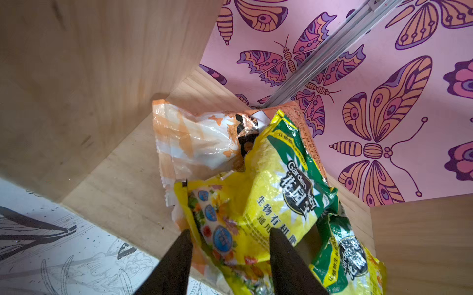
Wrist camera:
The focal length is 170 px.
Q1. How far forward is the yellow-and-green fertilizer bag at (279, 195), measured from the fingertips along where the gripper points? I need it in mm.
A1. Approx. 38 millimetres.

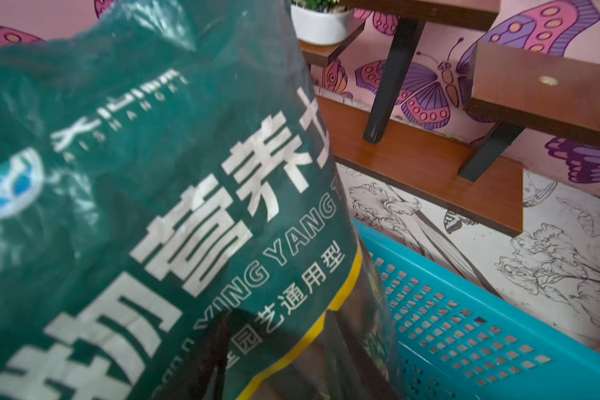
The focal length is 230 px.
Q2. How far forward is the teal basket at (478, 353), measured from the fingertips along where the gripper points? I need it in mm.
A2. Approx. 64 millimetres.

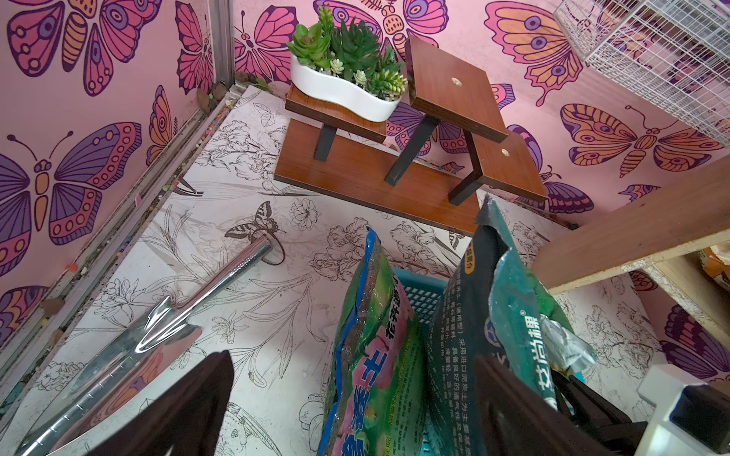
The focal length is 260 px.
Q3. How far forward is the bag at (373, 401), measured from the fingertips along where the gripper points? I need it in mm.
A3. Approx. 68 millimetres.

